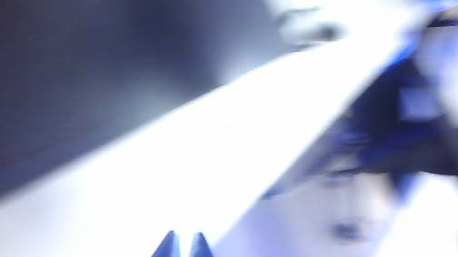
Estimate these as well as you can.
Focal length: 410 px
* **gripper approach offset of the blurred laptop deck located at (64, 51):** 3.4 inches
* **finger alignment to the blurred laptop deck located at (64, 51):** 2.2 inches left, 0.2 inches up
